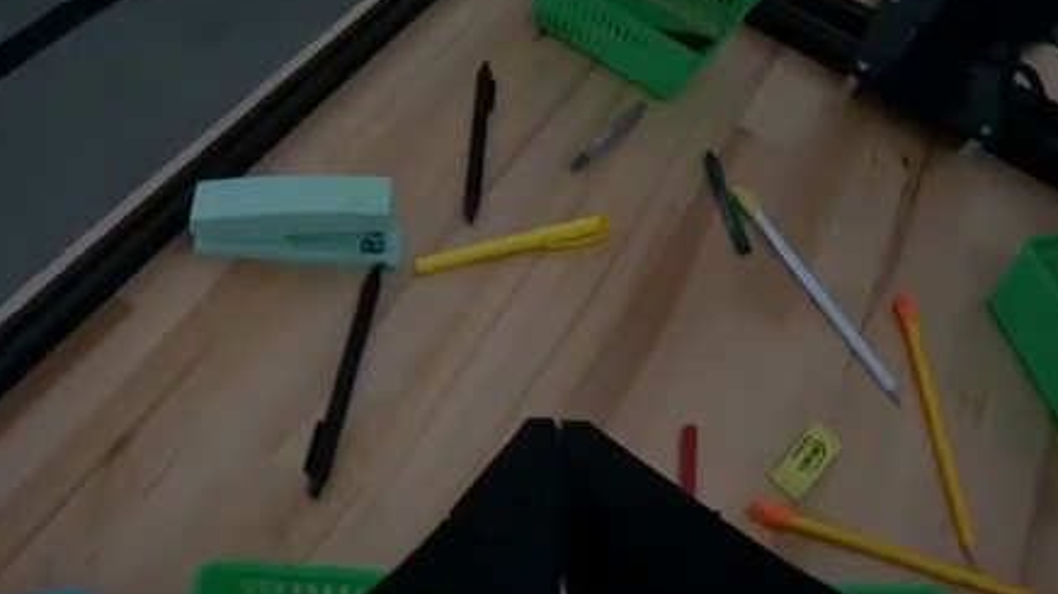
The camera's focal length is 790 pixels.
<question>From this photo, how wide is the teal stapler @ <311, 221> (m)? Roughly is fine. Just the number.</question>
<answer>0.05</answer>
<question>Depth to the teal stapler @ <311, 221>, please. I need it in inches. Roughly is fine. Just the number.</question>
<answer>17</answer>
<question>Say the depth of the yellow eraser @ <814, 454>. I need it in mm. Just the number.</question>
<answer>463</answer>
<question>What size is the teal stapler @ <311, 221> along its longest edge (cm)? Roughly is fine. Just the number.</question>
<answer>11</answer>
